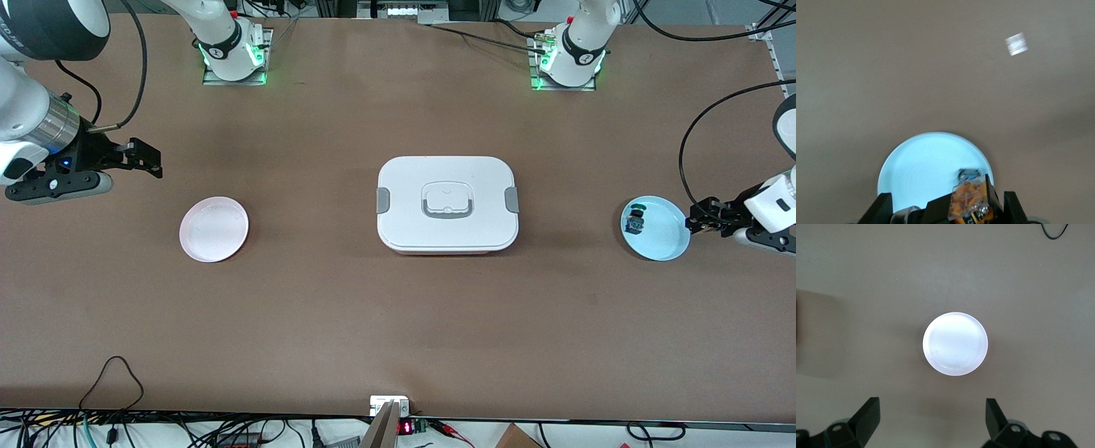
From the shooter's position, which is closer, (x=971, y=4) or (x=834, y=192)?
(x=971, y=4)

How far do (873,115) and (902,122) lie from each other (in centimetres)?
4.7

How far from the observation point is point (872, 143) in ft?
1.293

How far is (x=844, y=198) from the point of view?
403 millimetres

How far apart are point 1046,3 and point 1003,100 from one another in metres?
0.172

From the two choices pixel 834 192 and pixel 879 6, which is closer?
pixel 879 6

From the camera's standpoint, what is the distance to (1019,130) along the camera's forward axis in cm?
38.9

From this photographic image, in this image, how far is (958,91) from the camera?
38.5 centimetres

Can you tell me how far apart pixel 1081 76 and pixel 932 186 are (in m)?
0.314

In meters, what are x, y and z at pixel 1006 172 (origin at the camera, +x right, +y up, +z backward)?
(0.105, -0.104, -0.397)

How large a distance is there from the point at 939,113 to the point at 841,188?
0.668ft

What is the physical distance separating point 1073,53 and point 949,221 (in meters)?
0.364

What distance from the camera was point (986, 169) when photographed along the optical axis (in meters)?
0.381

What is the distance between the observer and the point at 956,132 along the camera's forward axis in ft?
1.284

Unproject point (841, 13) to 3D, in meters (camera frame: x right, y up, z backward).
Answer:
(-0.161, 0.154, -0.375)

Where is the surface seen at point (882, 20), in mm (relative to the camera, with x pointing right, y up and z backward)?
(-98, 143, -376)

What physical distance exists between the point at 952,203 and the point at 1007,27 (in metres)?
0.319

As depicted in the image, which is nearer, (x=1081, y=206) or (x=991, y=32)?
(x=991, y=32)

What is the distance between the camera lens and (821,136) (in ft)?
1.292

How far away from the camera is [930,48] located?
0.379 meters

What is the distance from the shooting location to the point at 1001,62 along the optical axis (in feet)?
1.244
